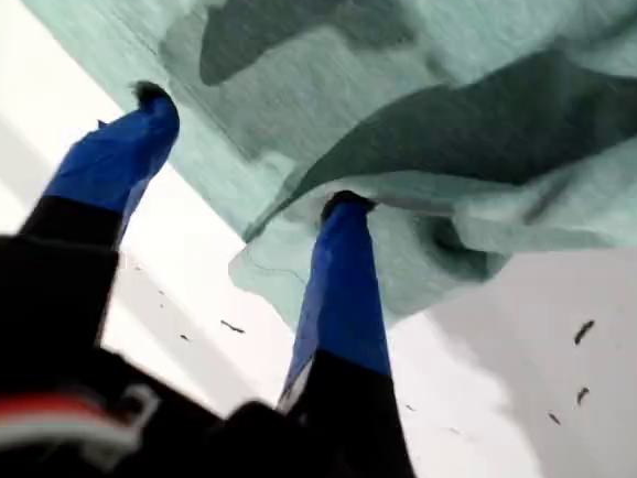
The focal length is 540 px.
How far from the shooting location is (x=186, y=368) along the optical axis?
0.923 feet

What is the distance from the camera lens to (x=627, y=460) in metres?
0.207

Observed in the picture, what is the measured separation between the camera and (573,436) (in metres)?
0.209

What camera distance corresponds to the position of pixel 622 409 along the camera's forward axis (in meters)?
0.191

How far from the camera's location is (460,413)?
0.744 ft
